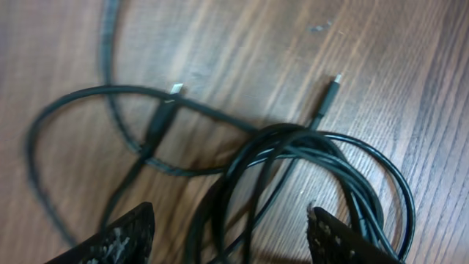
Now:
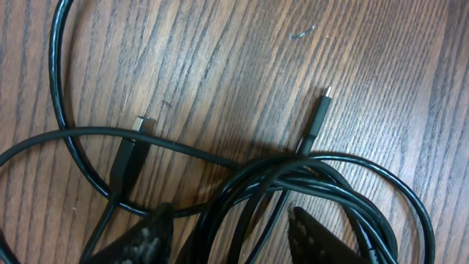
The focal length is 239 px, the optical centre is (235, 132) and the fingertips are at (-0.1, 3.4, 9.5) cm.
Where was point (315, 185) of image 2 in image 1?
[320, 157]
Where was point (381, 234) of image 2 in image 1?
[371, 206]
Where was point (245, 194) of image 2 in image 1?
[261, 158]
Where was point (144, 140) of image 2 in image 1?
[179, 101]
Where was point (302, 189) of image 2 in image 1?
[309, 157]
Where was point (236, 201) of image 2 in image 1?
[253, 163]
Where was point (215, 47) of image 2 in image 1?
[244, 31]
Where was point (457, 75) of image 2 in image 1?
[446, 78]
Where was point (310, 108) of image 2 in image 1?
[320, 93]
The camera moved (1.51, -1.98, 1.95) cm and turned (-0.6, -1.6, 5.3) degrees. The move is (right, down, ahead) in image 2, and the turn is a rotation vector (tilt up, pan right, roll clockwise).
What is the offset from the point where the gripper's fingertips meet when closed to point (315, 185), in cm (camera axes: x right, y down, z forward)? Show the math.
Match in image 1: (320, 157)
Lens distortion: small
Without the rotation = (320, 157) rotated by (0.6, 1.6, -5.3) degrees = (329, 146)
Parallax in y = 146 - 185 = -39 px
Pixels from centre = 146 - 132 = 14 px
Depth = (focal length * move down - pixels from centre * move ahead) / parallax = (239 * (-1.98) - 14 * 1.95) / (-39) = (-473.22 - 27.3) / (-39) = -500.52 / (-39) = 12.8 cm
Right of the camera = (x - centre x) * depth / focal length = (315 - 235) * 12.8 / 239 = 4.3 cm
Down from the camera = (y - centre y) * depth / focal length = (185 - 132) * 12.8 / 239 = 2.8 cm
From the fingertips = (right, down, depth) - fingertips = (4.3, 2.8, 12.8) - (-0.1, 3.4, 9.5) = (4.4, -0.6, 3.3) cm
Between the fingers? no
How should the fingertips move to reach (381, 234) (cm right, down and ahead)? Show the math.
Match in image 1: (371, 206)
Lens distortion: small
Without the rotation = (371, 206) rotated by (0.6, 1.6, -5.3) degrees = (386, 191)
Parallax in y = 191 - 234 = -43 px
Pixels from centre = 191 - 132 = 59 px
Depth = (focal length * move down - pixels from centre * move ahead) / parallax = (239 * (-1.98) - 59 * 1.95) / (-43) = (-473.22 - 115.05) / (-43) = -588.27 / (-43) = 13.7 cm
Right of the camera = (x - centre x) * depth / focal length = (381 - 235) * 13.7 / 239 = 8.4 cm
Down from the camera = (y - centre y) * depth / focal length = (234 - 132) * 13.7 / 239 = 5.8 cm
From the fingertips = (right, down, depth) - fingertips = (8.4, 5.8, 13.7) - (-0.1, 3.4, 9.5) = (8.5, 2.4, 4.2) cm
Between the fingers? no
